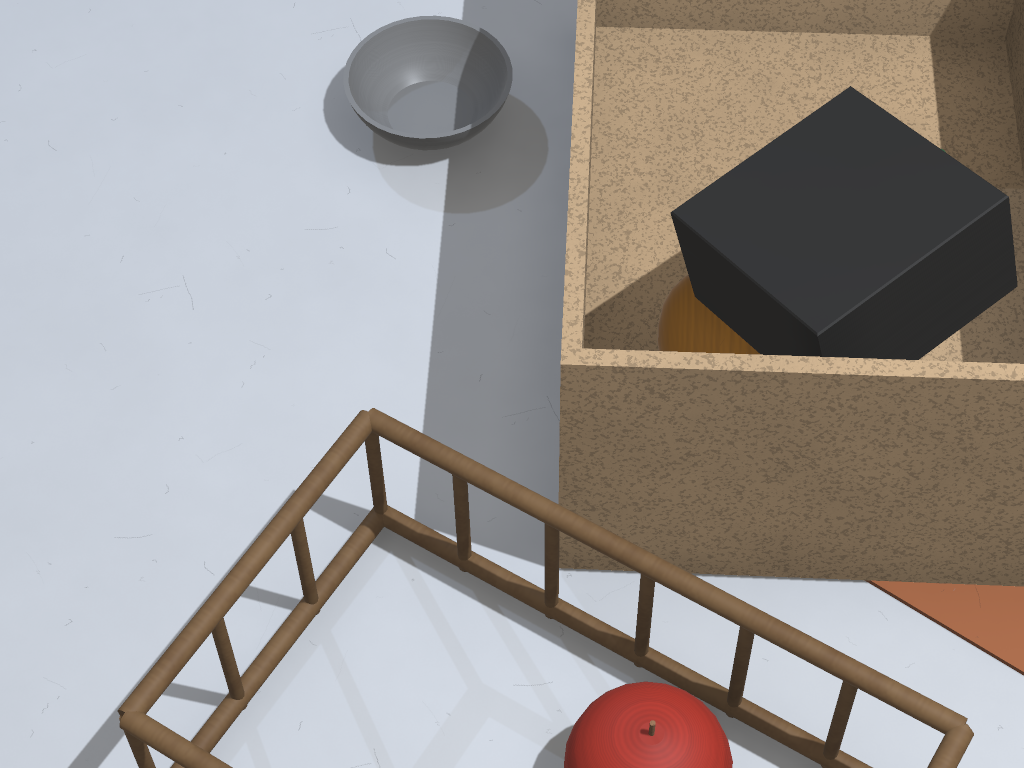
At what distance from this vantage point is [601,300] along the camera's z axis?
40.65 inches

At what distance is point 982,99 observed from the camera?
1114mm

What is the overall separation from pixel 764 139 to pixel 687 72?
67 millimetres

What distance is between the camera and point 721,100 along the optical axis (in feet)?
3.662

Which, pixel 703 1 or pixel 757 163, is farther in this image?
pixel 703 1

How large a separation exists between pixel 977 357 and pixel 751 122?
199 mm

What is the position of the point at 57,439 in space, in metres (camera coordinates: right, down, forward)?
(-0.234, 0.029, 0.992)

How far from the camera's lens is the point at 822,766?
2.892 feet

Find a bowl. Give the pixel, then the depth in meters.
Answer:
[428, 81], 1.131 meters

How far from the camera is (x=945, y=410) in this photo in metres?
0.815

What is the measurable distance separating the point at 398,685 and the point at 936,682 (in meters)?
0.254

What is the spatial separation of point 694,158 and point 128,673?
0.428 metres

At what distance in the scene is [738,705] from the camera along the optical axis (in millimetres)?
887

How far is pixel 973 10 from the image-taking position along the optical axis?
1126mm

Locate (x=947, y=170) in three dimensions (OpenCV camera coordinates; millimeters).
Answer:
(197, -96, 869)

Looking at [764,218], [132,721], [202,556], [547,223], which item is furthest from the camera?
[547,223]

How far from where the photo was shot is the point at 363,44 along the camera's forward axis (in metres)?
1.107

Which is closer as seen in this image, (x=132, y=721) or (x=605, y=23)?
(x=132, y=721)
